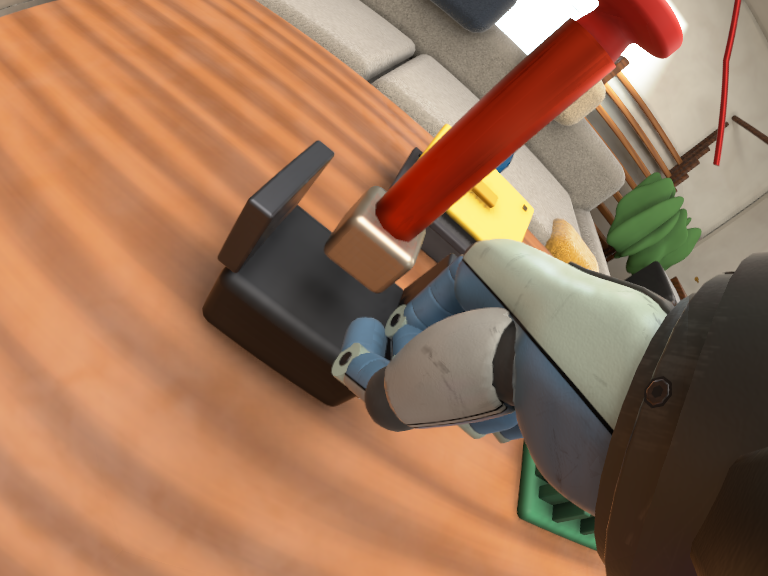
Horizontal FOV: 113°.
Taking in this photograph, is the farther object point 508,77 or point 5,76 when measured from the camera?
point 5,76

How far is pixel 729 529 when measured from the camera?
0.01 m

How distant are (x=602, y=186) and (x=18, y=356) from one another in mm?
2387

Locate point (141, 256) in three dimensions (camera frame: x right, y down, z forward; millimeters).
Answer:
(-138, -18, 191)

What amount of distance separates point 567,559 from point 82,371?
40.5cm

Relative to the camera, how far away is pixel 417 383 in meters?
0.09

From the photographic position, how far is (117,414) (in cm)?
14.5

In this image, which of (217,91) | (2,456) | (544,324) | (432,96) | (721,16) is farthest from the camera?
(721,16)

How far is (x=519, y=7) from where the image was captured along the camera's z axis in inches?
78.54

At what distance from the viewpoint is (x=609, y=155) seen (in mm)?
1845

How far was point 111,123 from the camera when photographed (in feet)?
0.70

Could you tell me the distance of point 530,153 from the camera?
1876 mm

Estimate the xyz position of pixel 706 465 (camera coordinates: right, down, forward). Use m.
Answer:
(0.031, 0.017, 0.026)

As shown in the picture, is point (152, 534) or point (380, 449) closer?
point (152, 534)

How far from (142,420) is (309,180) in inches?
5.51

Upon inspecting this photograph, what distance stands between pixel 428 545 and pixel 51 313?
0.26 m

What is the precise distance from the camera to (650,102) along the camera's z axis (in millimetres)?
2167

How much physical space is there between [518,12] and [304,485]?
2.83 m

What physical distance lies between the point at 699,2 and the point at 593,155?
5.501ft

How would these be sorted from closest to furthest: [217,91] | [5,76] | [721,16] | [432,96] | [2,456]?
1. [2,456]
2. [5,76]
3. [217,91]
4. [432,96]
5. [721,16]

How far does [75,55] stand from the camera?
212 mm

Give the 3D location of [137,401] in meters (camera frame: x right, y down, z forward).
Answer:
(-0.118, 0.055, 0.155)
